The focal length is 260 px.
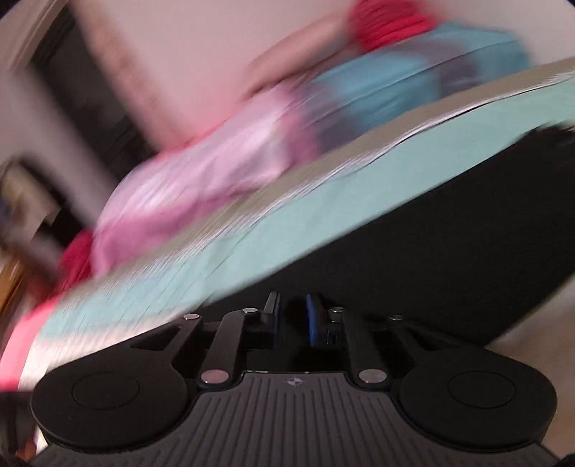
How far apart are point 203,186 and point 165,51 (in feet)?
3.020

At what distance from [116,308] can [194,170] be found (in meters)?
0.537

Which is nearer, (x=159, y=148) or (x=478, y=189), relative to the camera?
(x=478, y=189)

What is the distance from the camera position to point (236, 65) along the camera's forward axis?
1.081m

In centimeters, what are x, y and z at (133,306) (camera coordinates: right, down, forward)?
(-17.5, 7.7, 25.3)

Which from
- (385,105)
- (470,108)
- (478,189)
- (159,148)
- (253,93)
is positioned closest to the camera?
(478,189)

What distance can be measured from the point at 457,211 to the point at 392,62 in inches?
27.54

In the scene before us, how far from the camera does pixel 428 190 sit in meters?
0.162

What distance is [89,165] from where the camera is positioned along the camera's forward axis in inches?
61.92

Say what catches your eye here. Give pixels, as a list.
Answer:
- pants (449,234)

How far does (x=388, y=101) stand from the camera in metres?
0.610

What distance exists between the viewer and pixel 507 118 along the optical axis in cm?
15.4

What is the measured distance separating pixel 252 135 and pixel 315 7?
2.527 ft

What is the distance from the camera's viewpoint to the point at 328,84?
708mm

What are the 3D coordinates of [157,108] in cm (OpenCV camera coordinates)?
(-73.2, -68.4, 122.0)

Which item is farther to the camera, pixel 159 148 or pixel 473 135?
pixel 159 148

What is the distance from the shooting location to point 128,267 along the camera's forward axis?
0.323 meters

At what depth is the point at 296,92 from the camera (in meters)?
0.792
